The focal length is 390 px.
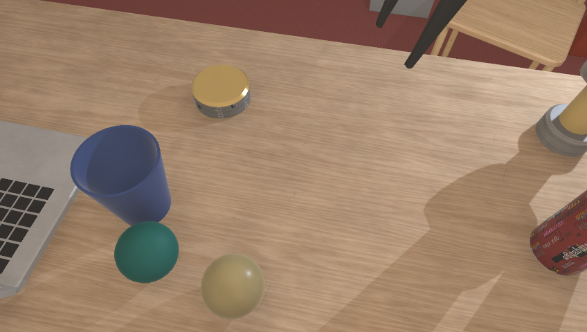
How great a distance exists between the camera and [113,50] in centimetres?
65.0

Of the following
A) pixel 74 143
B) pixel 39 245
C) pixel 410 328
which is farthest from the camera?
pixel 74 143

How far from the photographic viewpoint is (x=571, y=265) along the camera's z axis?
430 millimetres

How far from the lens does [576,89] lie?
2.048ft

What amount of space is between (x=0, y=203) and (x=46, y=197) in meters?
0.053

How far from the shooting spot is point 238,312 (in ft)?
1.261

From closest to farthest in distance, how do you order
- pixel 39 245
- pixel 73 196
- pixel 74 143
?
pixel 39 245
pixel 73 196
pixel 74 143

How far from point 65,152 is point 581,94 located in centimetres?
68.5

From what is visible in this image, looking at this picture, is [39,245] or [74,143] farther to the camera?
[74,143]

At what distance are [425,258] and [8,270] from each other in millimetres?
479

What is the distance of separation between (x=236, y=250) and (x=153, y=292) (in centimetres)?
10.3

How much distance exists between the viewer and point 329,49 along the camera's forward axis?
66.3cm

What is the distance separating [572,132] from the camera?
0.531 m

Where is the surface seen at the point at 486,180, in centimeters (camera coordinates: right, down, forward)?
(26.3, 1.9, 52.8)

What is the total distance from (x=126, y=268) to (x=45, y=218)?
6.01 inches

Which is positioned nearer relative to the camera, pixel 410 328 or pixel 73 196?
pixel 410 328

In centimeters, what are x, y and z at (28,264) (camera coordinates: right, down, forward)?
(-30.1, 11.2, 43.9)

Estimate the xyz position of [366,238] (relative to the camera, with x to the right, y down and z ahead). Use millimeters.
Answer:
(90, 90, 478)

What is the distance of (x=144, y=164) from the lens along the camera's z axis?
0.480m

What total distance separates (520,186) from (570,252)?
12.5 cm

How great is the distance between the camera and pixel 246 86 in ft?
1.854

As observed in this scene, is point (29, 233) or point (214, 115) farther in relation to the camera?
point (214, 115)

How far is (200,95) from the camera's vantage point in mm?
553
